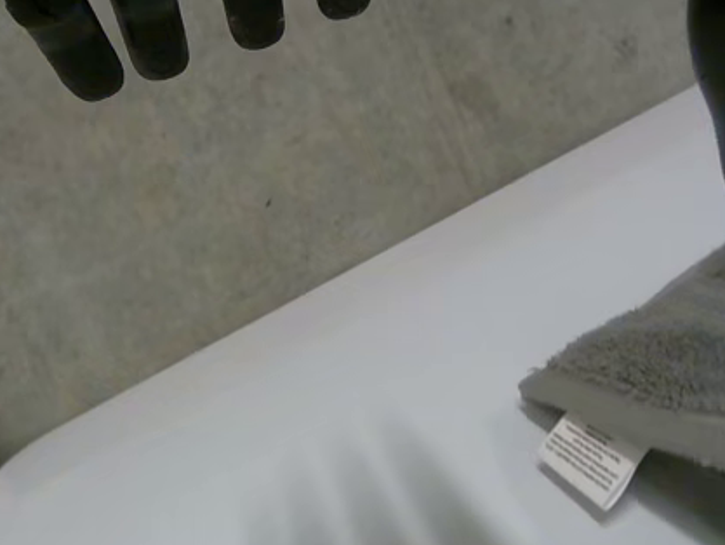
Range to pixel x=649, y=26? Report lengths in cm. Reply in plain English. The estimated depth of pixel x=649, y=26 from the camera is 73.5 centimetres.
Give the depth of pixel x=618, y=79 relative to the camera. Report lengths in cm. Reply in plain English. The estimated depth of pixel x=618, y=79 from the camera is 73.8 centimetres.
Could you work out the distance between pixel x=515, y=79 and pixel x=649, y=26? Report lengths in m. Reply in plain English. The distance from pixel x=515, y=79 to pixel x=649, y=26 is 0.165 metres.
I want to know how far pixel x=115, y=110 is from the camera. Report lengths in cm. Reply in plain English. In camera coordinates, pixel x=115, y=110 has a depth of 63.6 centimetres.
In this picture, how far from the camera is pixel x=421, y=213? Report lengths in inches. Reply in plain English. Pixel x=421, y=213 lies at roughly 28.2 inches from the camera.
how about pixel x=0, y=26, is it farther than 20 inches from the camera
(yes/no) yes
